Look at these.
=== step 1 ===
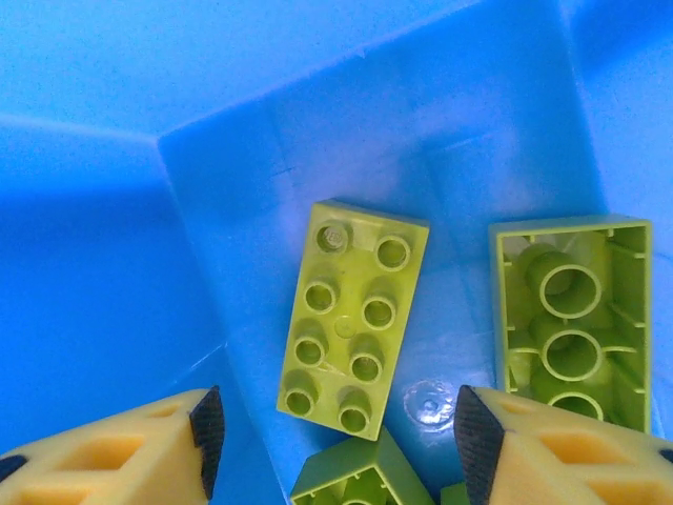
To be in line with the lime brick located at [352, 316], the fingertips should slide 4 mm right.
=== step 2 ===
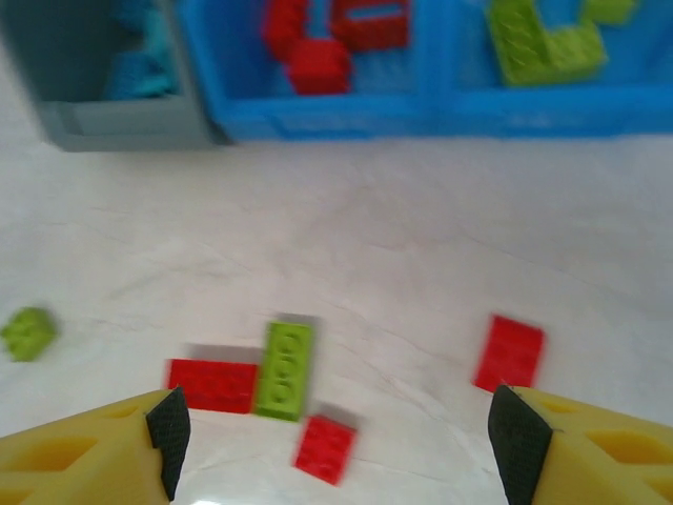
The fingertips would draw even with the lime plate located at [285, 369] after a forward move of 148 mm.
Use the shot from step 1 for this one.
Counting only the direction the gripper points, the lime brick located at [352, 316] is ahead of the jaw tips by 24 mm.
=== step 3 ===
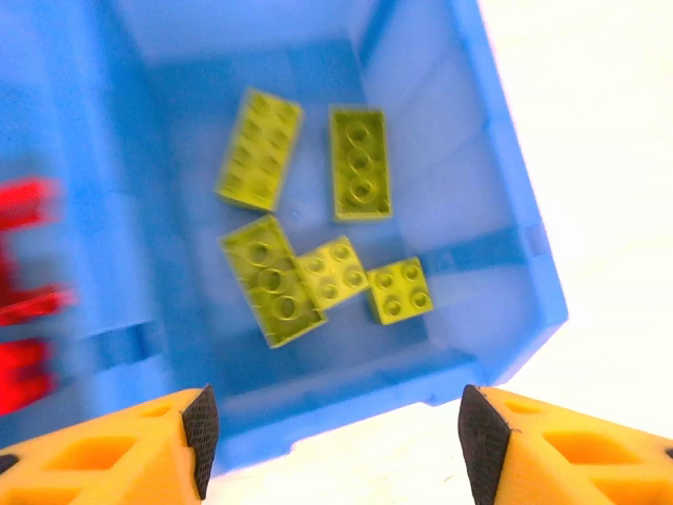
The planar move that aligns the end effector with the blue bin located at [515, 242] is 69 mm right and 6 mm up.
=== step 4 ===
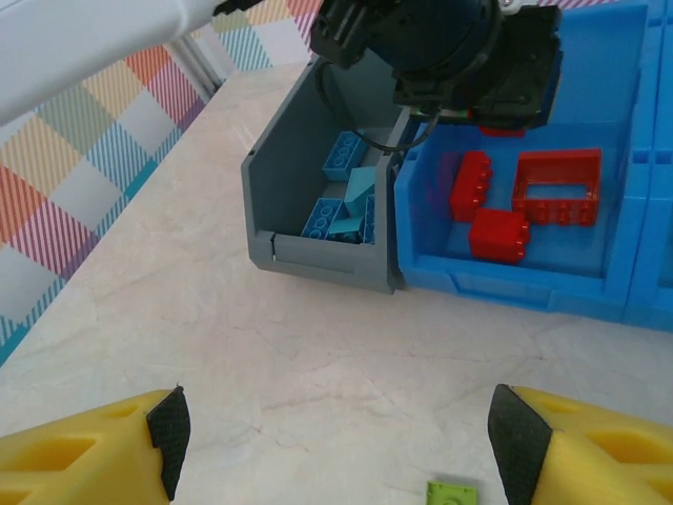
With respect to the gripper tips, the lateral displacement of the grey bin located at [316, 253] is 17 mm left.
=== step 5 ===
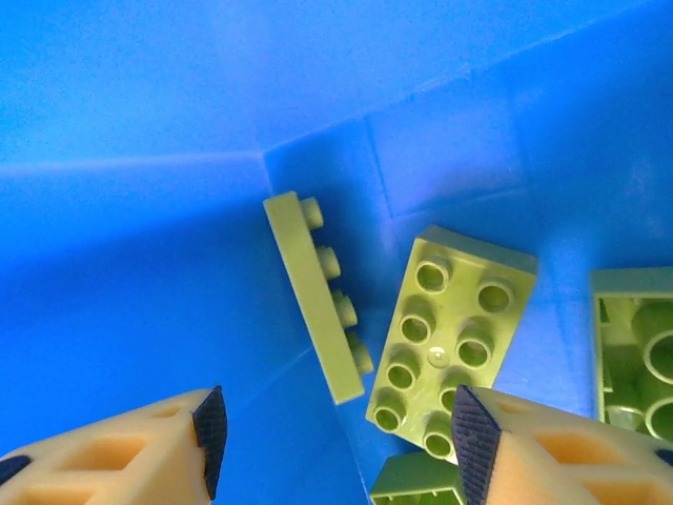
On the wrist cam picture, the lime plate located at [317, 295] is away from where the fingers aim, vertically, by 8 mm up.
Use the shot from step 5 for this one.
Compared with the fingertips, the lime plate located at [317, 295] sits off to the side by 6 mm left.
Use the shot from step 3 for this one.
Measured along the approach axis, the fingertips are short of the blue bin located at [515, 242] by 77 mm.
